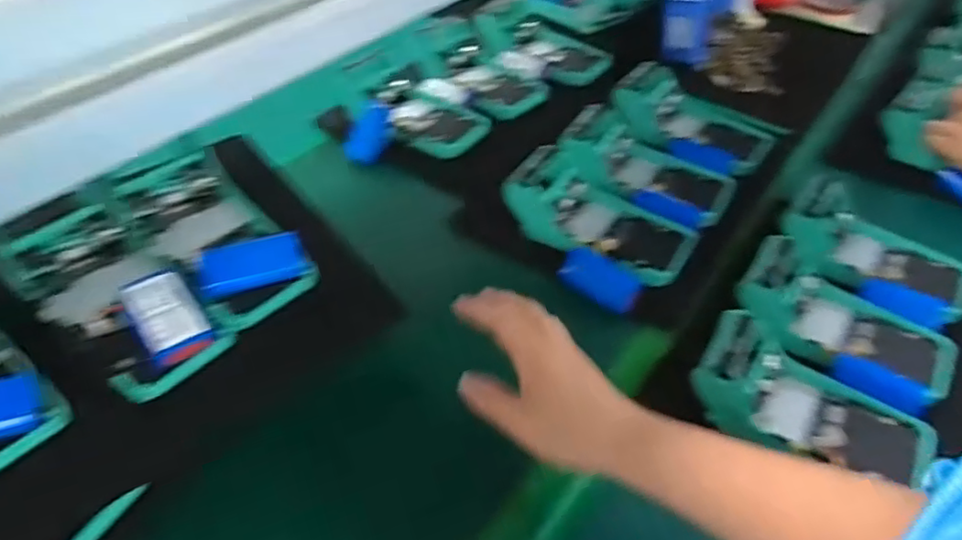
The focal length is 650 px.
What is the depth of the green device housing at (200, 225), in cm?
49.5
